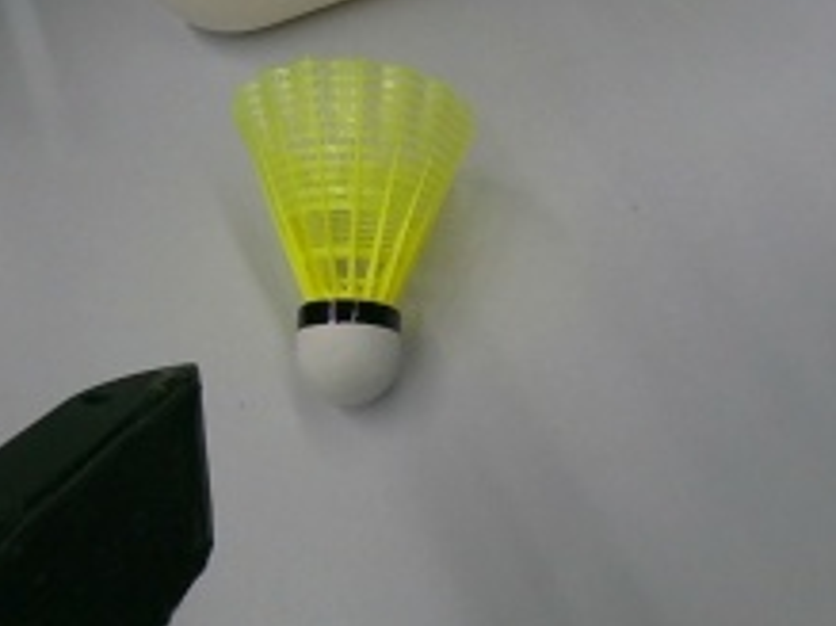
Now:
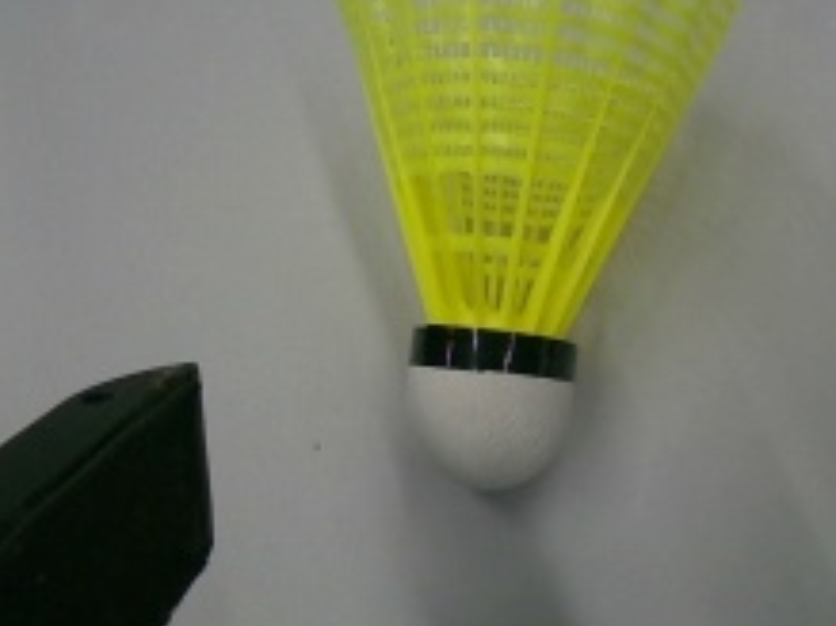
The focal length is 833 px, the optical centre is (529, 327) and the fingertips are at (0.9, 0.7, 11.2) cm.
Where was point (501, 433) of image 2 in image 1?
[356, 362]
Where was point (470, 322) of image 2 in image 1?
[330, 297]
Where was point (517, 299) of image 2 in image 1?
[357, 281]
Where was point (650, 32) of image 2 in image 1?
[416, 126]
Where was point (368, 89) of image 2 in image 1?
[259, 172]
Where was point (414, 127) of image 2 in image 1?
[287, 190]
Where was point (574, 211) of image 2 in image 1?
[385, 228]
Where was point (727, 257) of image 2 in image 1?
[498, 262]
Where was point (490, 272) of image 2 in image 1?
[339, 268]
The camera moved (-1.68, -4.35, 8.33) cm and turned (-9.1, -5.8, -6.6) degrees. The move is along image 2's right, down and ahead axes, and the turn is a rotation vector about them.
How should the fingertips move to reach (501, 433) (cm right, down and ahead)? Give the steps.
Same point in image 1: (356, 362)
Lens distortion: small
Without the rotation = (356, 362) rotated by (9.1, 5.8, 6.6) degrees = (446, 215)
Shift in y = 215 - 433 = -218 px
Pixels from centre = 215 - 327 = -112 px
Depth = (focal length × move down - pixels from centre × move ahead) / shift = (833 × (-4.35) - (-112) × 8.33) / (-218) = (-3623.55 - (-932.96)) / (-218) = -2690.59 / (-218) = 12.3 cm
Right of the camera = (x - centre x) × depth / focal length = (501 - 529) × 12.3 / 833 = -0.4 cm
Down from the camera = (y - centre y) × depth / focal length = (433 - 327) × 12.3 / 833 = 1.6 cm
Offset = (right, down, depth) - fingertips = (-0.4, 1.6, 12.3) - (0.9, 0.7, 11.2) = (-1.3, 0.9, 1.1) cm
Between the fingers? maybe
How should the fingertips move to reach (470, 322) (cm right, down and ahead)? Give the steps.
Same point in image 1: (330, 297)
Lens distortion: small
Without the rotation = (330, 297) rotated by (9.1, 5.8, 6.6) degrees = (427, 147)
Shift in y = 147 - 322 = -175 px
Pixels from centre = 147 - 327 = -180 px
Depth = (focal length × move down - pixels from centre × move ahead) / shift = (833 × (-4.35) - (-180) × 8.33) / (-175) = (-3623.55 - (-1499.4)) / (-175) = -2124.15 / (-175) = 12.1 cm
Right of the camera = (x - centre x) × depth / focal length = (470 - 529) × 12.1 / 833 = -0.9 cm
Down from the camera = (y - centre y) × depth / focal length = (322 - 327) × 12.1 / 833 = -0.1 cm
Offset = (right, down, depth) - fingertips = (-0.9, -0.1, 12.1) - (0.9, 0.7, 11.2) = (-1.8, -0.8, 0.9) cm
Between the fingers? maybe
